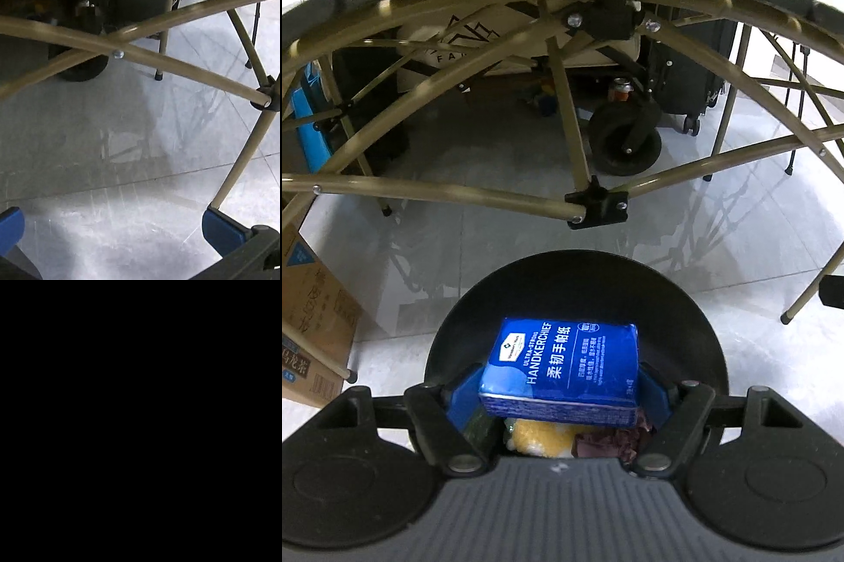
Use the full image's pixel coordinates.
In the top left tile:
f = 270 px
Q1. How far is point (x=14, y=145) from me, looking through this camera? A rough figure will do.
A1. The depth is 60 centimeters.

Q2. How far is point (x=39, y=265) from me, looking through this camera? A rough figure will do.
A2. The depth is 44 centimeters.

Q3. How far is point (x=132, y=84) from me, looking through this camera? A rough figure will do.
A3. The depth is 78 centimeters.

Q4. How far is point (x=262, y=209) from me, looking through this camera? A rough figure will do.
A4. The depth is 56 centimeters.

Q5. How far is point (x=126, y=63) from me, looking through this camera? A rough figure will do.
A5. The depth is 84 centimeters.

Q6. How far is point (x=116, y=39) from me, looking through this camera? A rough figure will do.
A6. The depth is 20 centimeters.

